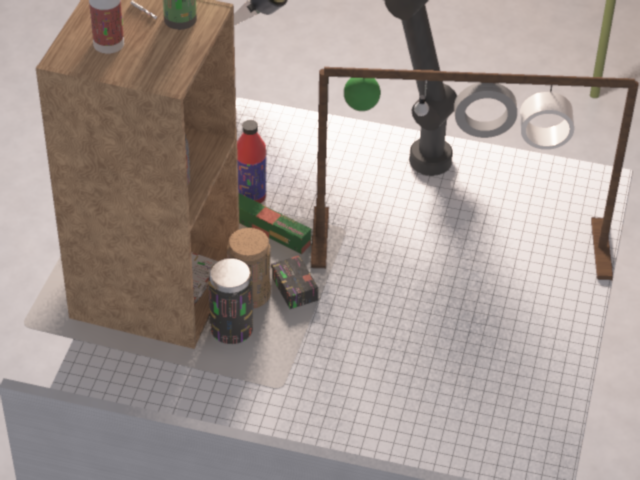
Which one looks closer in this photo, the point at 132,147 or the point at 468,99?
the point at 132,147

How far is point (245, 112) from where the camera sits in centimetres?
352.1

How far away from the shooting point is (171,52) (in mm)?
2718

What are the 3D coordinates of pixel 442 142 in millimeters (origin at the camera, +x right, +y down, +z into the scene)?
(244, -194, 3363)

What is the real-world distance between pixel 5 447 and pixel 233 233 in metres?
1.194

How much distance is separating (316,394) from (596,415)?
1284mm

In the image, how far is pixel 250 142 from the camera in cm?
322.4

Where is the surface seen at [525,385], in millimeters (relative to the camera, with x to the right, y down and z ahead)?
(367, 260, 3021)

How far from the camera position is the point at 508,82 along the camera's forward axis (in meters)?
2.955

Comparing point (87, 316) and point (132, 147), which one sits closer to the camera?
point (132, 147)

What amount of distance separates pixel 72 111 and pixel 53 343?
1.576m

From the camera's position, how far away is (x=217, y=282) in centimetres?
297.2

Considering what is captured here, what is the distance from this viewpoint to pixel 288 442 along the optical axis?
2.695 m

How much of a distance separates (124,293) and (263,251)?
259 mm

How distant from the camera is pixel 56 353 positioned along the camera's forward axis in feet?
13.742

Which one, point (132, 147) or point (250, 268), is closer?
point (132, 147)

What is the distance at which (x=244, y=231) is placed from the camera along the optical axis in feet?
10.087

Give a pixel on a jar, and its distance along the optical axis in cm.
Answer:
[255, 259], 304.1 cm
